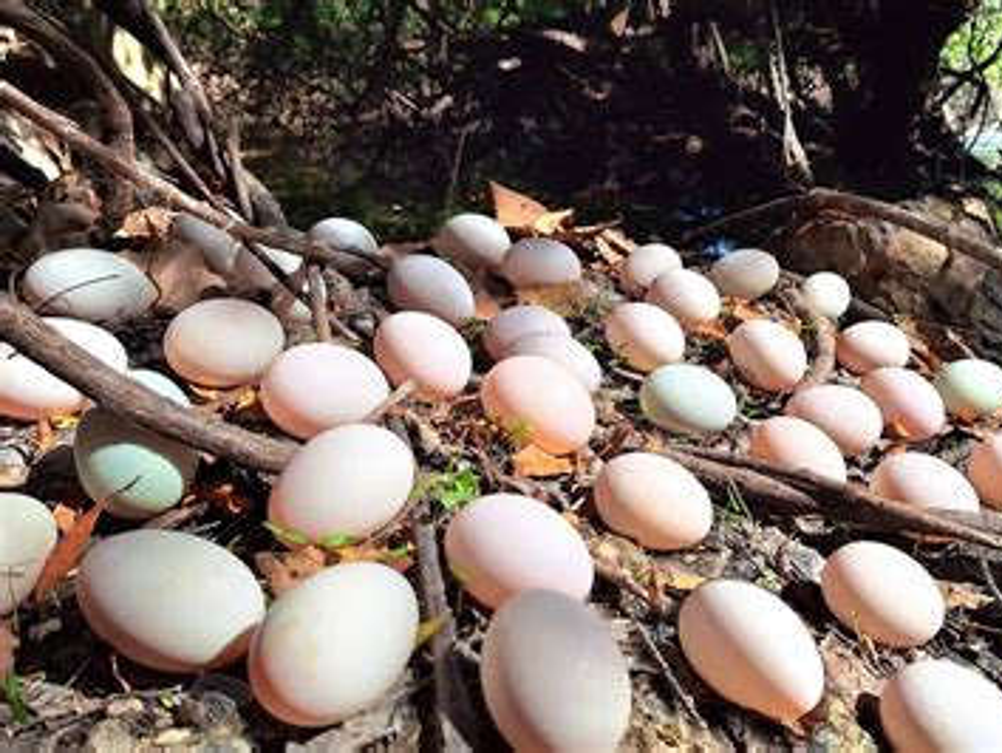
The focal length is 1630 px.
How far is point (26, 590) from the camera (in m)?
0.564
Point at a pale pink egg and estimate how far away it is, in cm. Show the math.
Position in the image: (516, 550)
Opposite edges: (445, 536), (592, 567)
Span in the image = √((592 - 445)² + (567 - 536)²) = 150 px
Real span ≈ 5.5 cm
Distance from the camera = focal length × real span / span in the image = 1630 × 5.5 / 150 = 59.8 cm
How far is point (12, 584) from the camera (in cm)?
55.9
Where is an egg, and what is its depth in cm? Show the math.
Position in the image: (168, 598)
Opposite edges: (77, 573), (256, 624)
Span in the image = √((256 - 77)² + (624 - 573)²) = 186 px
Real span ≈ 6.1 cm
Distance from the camera = focal length × real span / span in the image = 1630 × 6.1 / 186 = 53.5 cm
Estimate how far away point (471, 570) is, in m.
0.590
